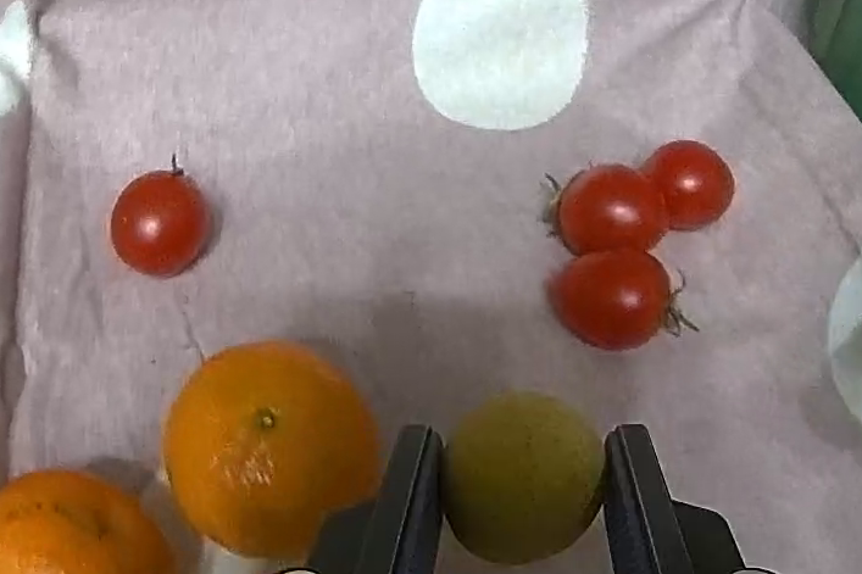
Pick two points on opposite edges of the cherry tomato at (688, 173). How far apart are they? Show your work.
True span ≈ 2.8 cm
Edges: (673, 142), (711, 222)
Span in pixels = √((711 - 673)² + (222 - 142)²) = 89 px
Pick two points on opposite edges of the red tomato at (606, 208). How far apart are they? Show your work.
True span ≈ 3.2 cm
Edges: (554, 212), (665, 204)
Span in pixels = √((665 - 554)² + (212 - 204)²) = 111 px
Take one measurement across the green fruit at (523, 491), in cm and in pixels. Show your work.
True span ≈ 2.7 cm
Edges: (523, 393), (523, 563)
Span in pixels = 563 - 393 = 170 px
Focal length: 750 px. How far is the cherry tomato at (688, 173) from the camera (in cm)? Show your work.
Distance from the camera = focal length · true span / span in pixels = 750 · 2.8 / 89 = 23.6 cm
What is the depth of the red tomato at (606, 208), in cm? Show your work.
Distance from the camera = focal length · true span / span in pixels = 750 · 3.2 / 111 = 21.6 cm
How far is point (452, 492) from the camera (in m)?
0.109
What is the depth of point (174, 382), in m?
0.175
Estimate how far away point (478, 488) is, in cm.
10.7
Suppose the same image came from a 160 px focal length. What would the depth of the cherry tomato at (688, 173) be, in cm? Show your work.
Distance from the camera = focal length · true span / span in pixels = 160 · 2.8 / 89 = 5.0 cm
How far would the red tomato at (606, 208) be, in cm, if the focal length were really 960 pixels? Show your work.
Distance from the camera = focal length · true span / span in pixels = 960 · 3.2 / 111 = 27.7 cm
